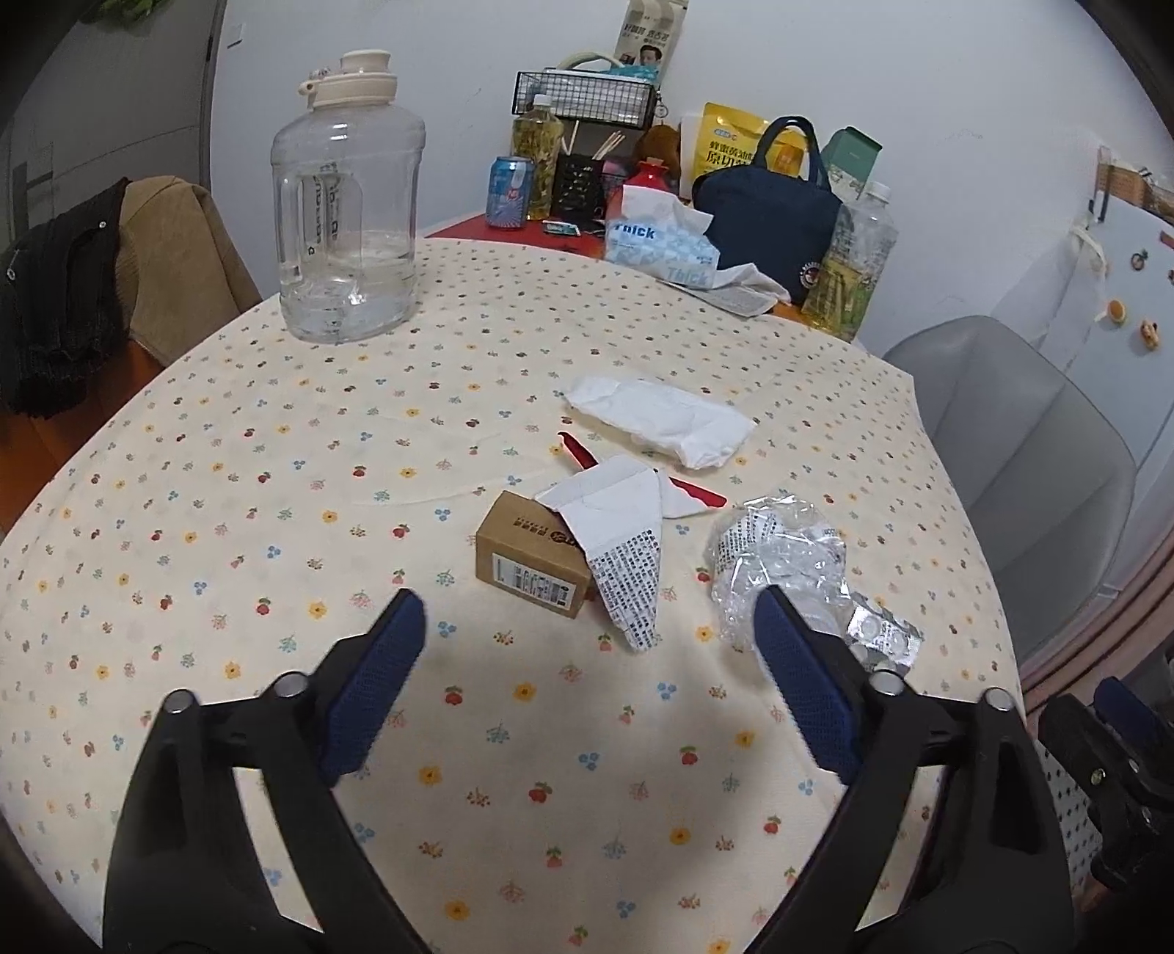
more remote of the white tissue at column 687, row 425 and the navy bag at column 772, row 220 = navy bag
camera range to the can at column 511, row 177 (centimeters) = 54.7
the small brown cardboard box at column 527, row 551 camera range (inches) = 6.3
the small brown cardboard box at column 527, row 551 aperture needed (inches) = 1.8
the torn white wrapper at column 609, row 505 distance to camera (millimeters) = 173
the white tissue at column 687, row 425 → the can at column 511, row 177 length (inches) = 20.5
